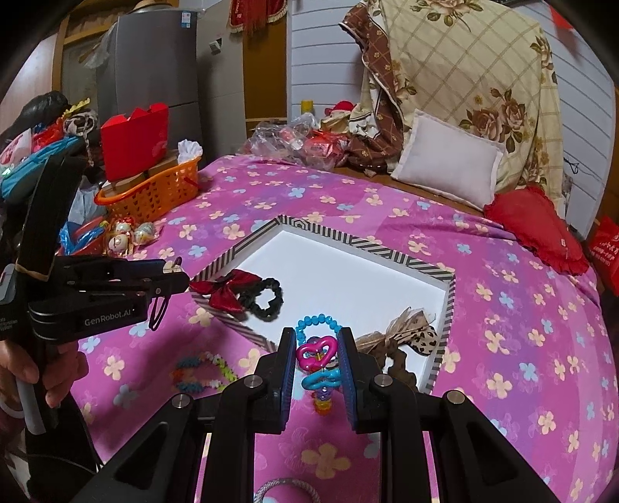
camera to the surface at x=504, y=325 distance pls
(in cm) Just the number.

28.4

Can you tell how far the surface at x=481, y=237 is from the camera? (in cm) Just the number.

47.4

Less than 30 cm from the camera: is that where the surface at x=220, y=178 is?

no

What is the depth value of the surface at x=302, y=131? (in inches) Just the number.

36.0

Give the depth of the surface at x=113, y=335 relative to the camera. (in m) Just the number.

0.265

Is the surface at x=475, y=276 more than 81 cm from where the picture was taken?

no

